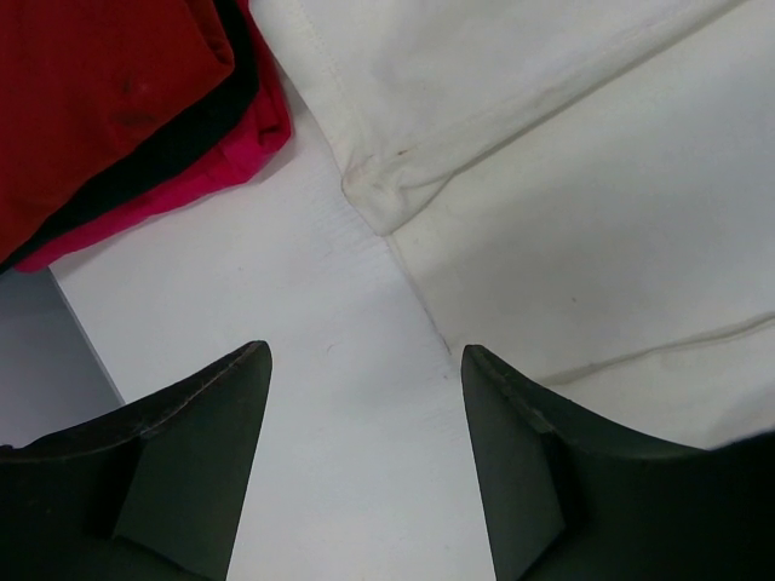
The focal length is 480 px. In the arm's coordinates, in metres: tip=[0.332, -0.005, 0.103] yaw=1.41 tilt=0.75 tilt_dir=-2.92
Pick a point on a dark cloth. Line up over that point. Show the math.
Dark cloth: pixel (195, 132)
Going straight down, the gripper lands at: (431, 298)
Gap right in the picture ≈ -0.093 m
Gap up in the picture ≈ 0.075 m
Picture right, in the arm's axes = (cos(yaw), sin(yaw)) = (cos(1.41), sin(1.41)) = (0.160, 0.987)
Picture up, in the arm's axes = (-sin(yaw), cos(yaw)) = (-0.987, 0.160)
Move = gap right × picture right + gap up × picture up = -0.093 × (0.160, 0.987) + 0.075 × (-0.987, 0.160) = (-0.089, -0.080) m
Goal = tip + move = (0.332, -0.005) + (-0.089, -0.080) = (0.243, -0.085) m
Distance to move = √((-0.089)² + (-0.080)²) = 0.120 m
Lined up to begin with (within 0.02 m)? 0.120 ≥ 0.02, so no
